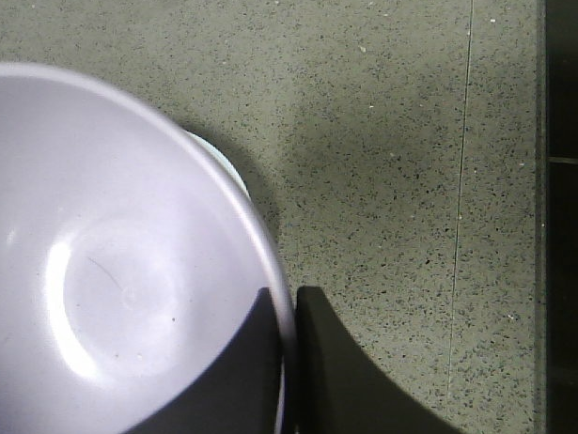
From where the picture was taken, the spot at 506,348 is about 309 mm away.
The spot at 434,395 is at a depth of 306 mm.
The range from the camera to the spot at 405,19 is 414 mm.
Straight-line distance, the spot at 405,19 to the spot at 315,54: 87 mm.
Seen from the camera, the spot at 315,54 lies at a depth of 417 mm.
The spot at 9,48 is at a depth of 496 mm.
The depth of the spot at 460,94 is 378 mm.
